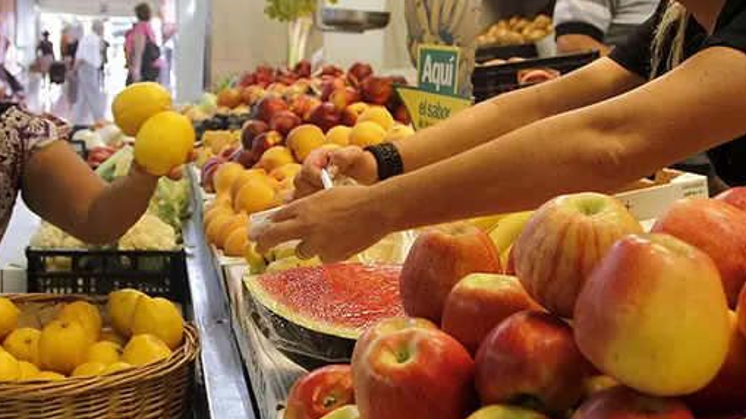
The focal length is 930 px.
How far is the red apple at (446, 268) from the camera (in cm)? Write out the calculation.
Opposite edges: (400, 271), (501, 271)
Physical span: about 10.9 cm
Span in the image = 501 - 400 = 101 px
Distance from the camera = focal length * physical span / span in the image = 930 * 10.9 / 101 = 100.4 cm
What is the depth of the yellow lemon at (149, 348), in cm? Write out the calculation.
Opposite edges: (121, 356), (171, 349)
Physical span: about 10.1 cm
Span in the image = sqrt((171 - 121)^2 + (356 - 349)^2) = 50 px
Distance from the camera = focal length * physical span / span in the image = 930 * 10.1 / 50 = 187.9 cm
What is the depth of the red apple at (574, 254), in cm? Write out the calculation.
Opposite edges: (614, 196), (529, 297)
Physical span: about 11.5 cm
Span in the image = sqrt((614 - 529)^2 + (297 - 196)^2) = 132 px
Distance from the camera = focal length * physical span / span in the image = 930 * 11.5 / 132 = 81.0 cm
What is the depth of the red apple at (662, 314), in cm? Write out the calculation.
Opposite edges: (652, 232), (652, 395)
Physical span: about 12.0 cm
Span in the image = 395 - 232 = 163 px
Distance from the camera = focal length * physical span / span in the image = 930 * 12.0 / 163 = 68.5 cm
